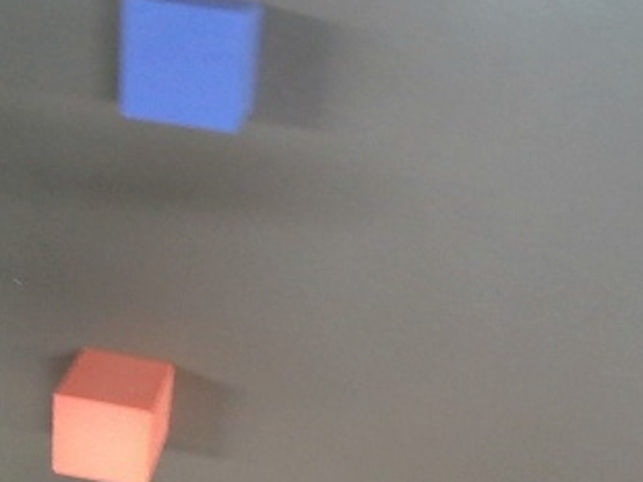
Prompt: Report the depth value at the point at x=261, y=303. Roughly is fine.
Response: Roughly 0.52 m.

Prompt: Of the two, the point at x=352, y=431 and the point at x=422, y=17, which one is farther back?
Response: The point at x=352, y=431 sits farther back.

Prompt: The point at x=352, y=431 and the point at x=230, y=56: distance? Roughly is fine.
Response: Roughly 0.28 m in a straight line.

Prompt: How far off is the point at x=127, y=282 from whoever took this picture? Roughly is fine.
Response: Roughly 0.52 m.

